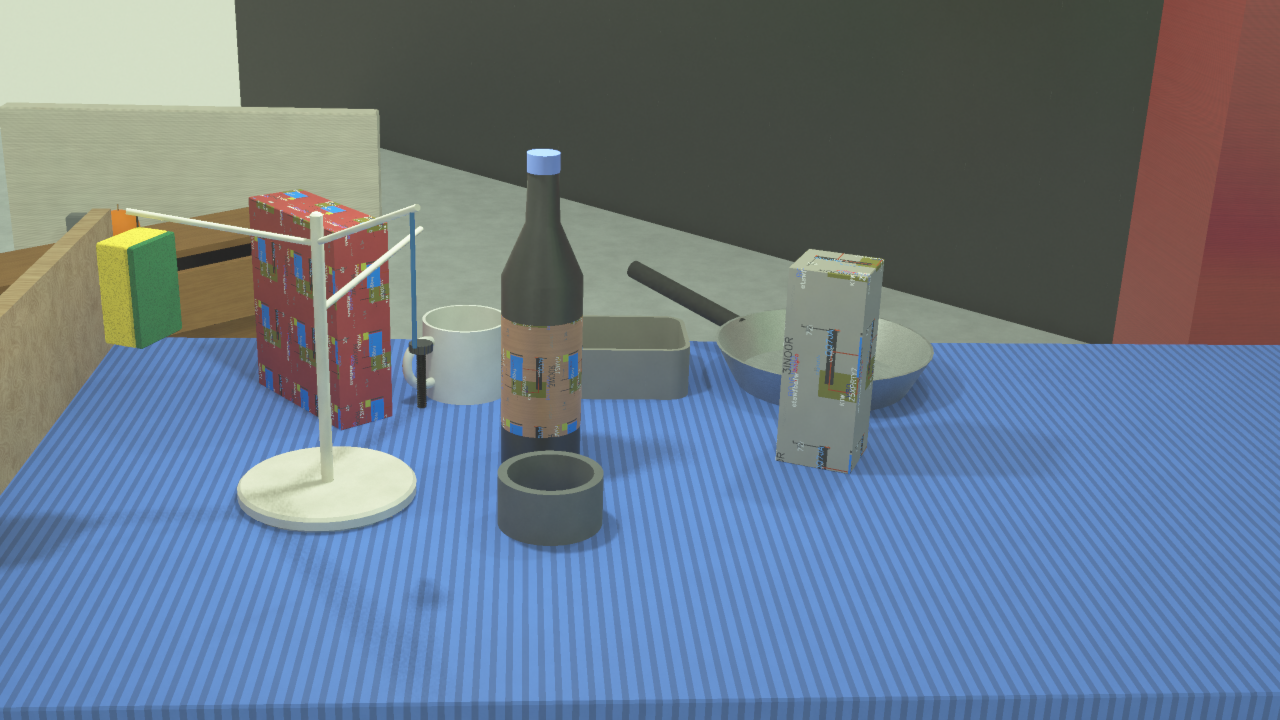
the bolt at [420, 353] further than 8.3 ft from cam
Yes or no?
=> no
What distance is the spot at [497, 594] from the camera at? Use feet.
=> 3.9 ft
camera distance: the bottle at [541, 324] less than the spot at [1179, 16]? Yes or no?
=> yes
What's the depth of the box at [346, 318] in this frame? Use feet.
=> 4.8 ft
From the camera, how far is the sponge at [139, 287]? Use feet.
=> 4.0 ft
